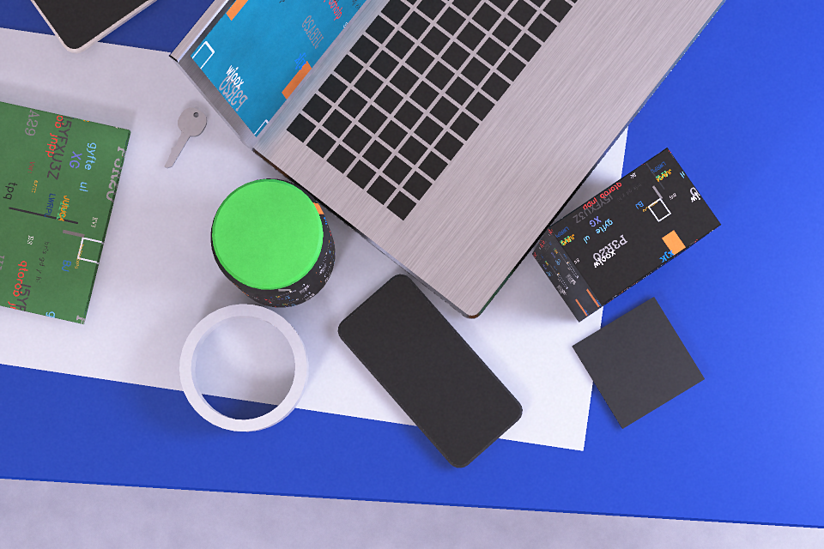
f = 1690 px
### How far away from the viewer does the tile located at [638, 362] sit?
The camera is 1.25 m from the tile located at [638, 362].

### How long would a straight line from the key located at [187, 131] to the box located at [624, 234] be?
~0.36 m

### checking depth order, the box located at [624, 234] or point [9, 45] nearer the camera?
The box located at [624, 234] is closest.

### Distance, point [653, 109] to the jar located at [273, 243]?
I get 0.33 m.

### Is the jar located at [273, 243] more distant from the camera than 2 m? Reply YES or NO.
NO.

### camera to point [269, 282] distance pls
1.13 m or so.

